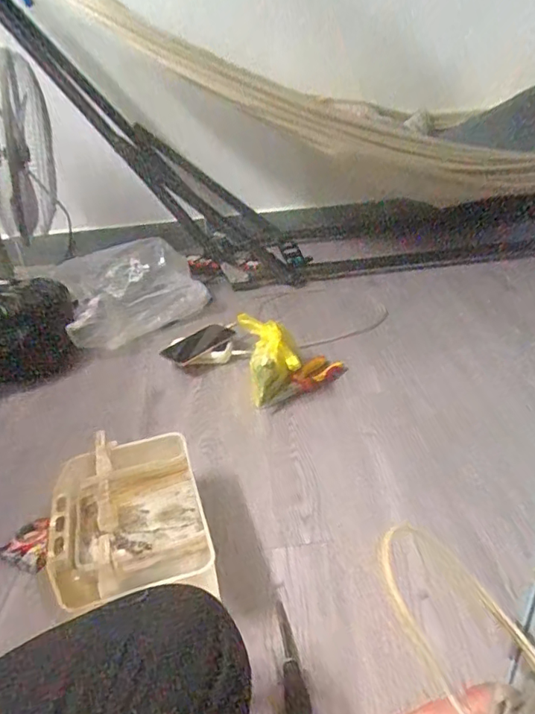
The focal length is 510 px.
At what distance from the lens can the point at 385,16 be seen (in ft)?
3.933

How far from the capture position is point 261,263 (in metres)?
1.515

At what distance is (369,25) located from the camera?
1.174 metres

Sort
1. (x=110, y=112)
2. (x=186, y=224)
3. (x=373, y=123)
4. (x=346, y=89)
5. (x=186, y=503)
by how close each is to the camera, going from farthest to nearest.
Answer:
1. (x=186, y=224)
2. (x=373, y=123)
3. (x=346, y=89)
4. (x=110, y=112)
5. (x=186, y=503)

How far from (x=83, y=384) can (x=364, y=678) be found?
782 millimetres

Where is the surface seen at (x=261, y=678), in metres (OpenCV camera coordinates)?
(-0.006, 0.319, 0.508)

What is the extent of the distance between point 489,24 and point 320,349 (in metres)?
0.952

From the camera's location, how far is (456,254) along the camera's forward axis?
1345mm

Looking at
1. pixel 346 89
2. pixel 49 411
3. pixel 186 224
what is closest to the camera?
pixel 49 411

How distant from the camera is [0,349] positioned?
3.568ft

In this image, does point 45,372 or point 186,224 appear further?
point 186,224

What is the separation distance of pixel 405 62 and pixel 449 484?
1.139 m

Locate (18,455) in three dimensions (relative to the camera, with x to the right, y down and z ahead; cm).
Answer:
(-47.2, 18.7, 97.0)

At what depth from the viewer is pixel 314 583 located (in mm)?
607

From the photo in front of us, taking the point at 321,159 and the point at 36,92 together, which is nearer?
the point at 36,92

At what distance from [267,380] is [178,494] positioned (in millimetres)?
318

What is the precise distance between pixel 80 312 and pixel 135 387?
219 mm

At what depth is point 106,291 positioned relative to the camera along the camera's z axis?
4.208 feet

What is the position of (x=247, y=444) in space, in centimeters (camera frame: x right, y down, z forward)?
(-3.4, 14.4, 84.3)

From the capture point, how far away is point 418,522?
661 millimetres

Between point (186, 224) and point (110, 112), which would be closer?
point (110, 112)

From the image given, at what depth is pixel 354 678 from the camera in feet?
1.704

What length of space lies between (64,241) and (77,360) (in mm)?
832
